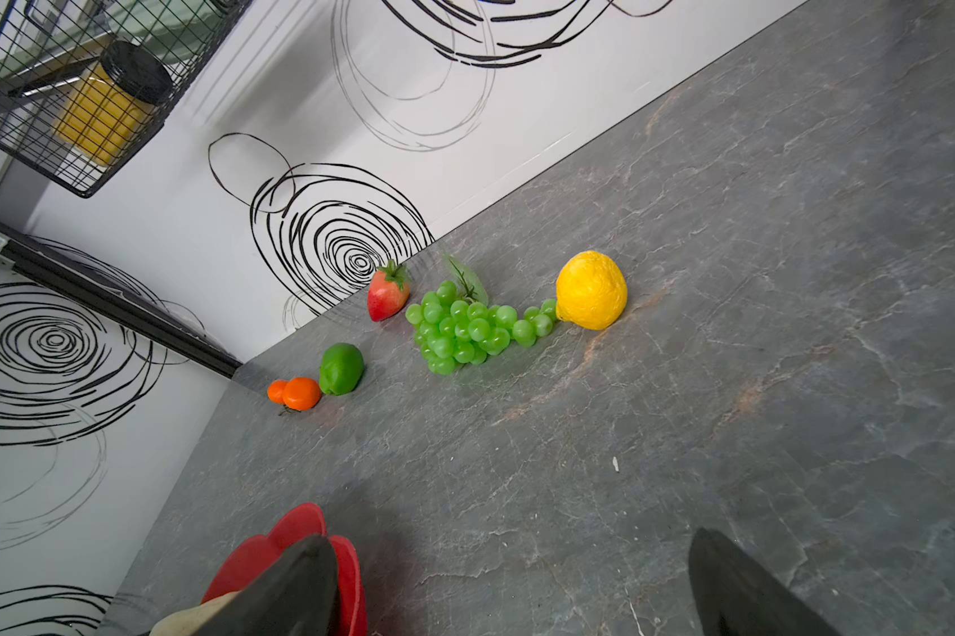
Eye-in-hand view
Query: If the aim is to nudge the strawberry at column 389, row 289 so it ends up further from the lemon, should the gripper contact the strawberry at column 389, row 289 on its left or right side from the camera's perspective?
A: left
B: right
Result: B
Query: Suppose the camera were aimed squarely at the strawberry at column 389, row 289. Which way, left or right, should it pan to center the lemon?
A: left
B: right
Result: B
